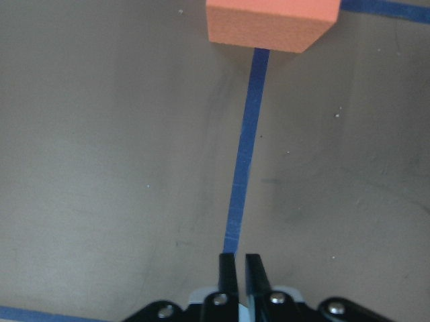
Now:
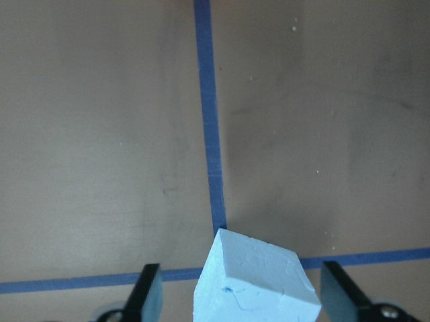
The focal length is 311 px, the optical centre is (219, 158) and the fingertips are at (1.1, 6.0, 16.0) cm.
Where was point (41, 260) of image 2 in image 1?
[30, 287]
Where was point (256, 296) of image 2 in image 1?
out of view
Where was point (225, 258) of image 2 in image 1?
out of view
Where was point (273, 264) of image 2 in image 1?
out of view
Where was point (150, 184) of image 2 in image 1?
[165, 233]
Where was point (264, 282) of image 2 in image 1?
out of view
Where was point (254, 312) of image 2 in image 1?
out of view
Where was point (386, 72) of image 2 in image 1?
[414, 175]
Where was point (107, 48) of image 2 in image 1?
[160, 94]
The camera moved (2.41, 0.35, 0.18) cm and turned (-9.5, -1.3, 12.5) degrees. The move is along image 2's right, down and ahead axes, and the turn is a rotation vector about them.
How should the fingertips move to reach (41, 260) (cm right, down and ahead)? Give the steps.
In image 1: (30, 287)
Lens distortion: small
With the camera's turn undone = (30, 287) rotated by (9.5, 1.3, -12.5) degrees = (75, 263)
Disparity in x = 75 - 41 = 34 px
Pixels from centre = 75 - 219 = -144 px
Depth = (focal length × move right - pixels from centre × move ahead) / disparity = (311 × 2.41 - (-144) × 0.18) / 34 = (749.51 - (-25.92)) / 34 = 775.43 / 34 = 22.8 cm
Right of the camera = (x - centre x) × depth / focal length = (41 - 219) × 22.8 / 311 = -13.0 cm
Down from the camera = (y - centre y) × depth / focal length = (260 - 158) × 22.8 / 311 = 7.5 cm
Offset = (right, down, depth) - fingertips = (-13.0, 7.5, 22.8) - (1.1, 6.0, 16.0) = (-14.1, 1.5, 6.8) cm
Would closing now pinch that exact spot? no
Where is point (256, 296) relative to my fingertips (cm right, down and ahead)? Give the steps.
In image 1: out of view, so can't triangulate
Estimated depth ≈ 17.4 cm
Right of the camera = (x - centre x) × depth / focal length = (256 - 219) × 17.4 / 311 = 2.1 cm
Down from the camera = (y - centre y) × depth / focal length = (296 - 158) × 17.4 / 311 = 7.7 cm
Offset = (right, down, depth) - fingertips = (2.1, 7.7, 17.4) - (1.1, 6.0, 16.0) = (1.0, 1.7, 1.4) cm
Would closing now pinch that exact spot? no
